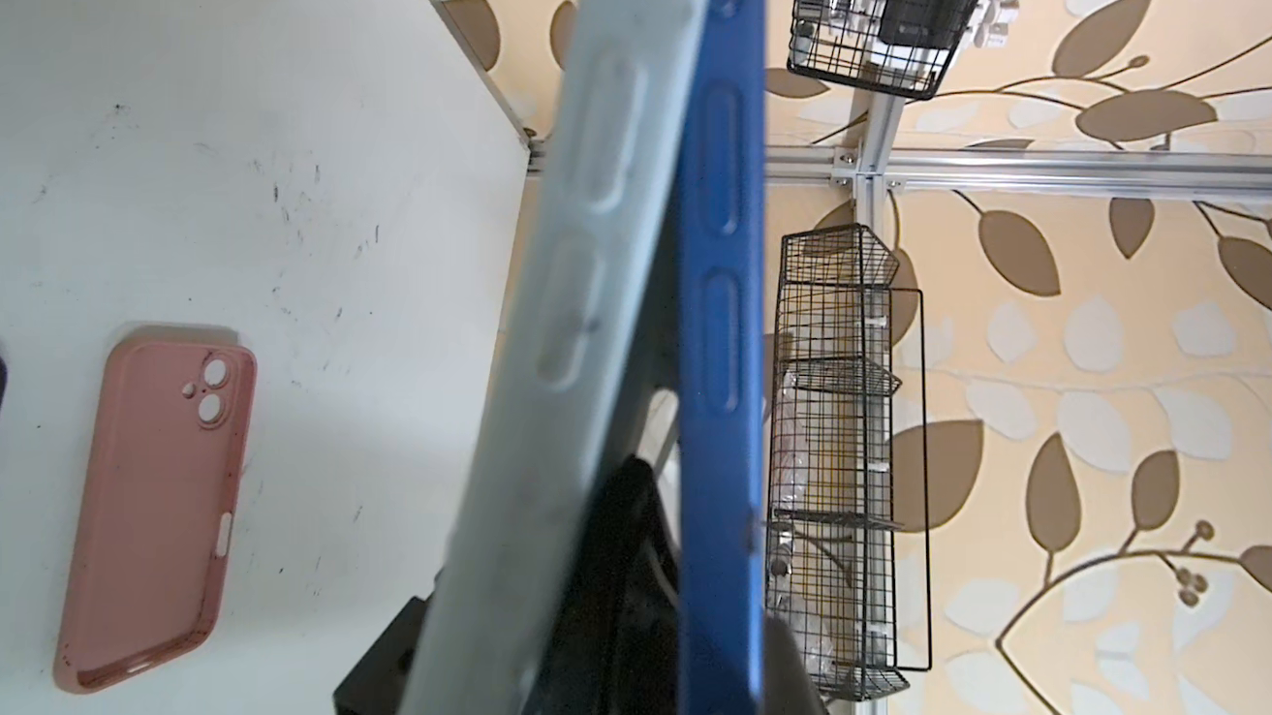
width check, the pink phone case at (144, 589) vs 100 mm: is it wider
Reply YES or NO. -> NO.
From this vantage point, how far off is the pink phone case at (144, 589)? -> About 321 mm.
